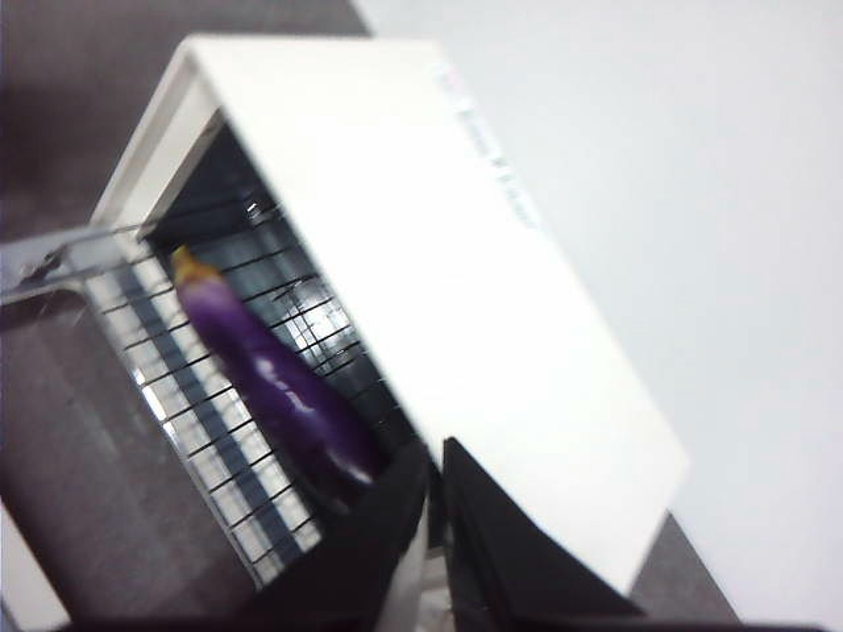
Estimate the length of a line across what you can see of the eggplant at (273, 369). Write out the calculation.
True size ≈ 4.2 cm
Edges: (241, 397), (295, 352)
Size in the image = √((295 − 241)² + (397 − 352)²) = 70 px
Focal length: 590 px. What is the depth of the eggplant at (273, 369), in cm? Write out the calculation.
Depth = focal length × true size ÷ size in the image = 590 × 4.2 ÷ 70 = 35.4 cm
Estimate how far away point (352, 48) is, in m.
0.359
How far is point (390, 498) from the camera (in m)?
0.094
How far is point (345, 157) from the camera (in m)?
0.314
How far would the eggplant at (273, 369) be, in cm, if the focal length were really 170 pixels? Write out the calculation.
Depth = focal length × true size ÷ size in the image = 170 × 4.2 ÷ 70 = 10.2 cm
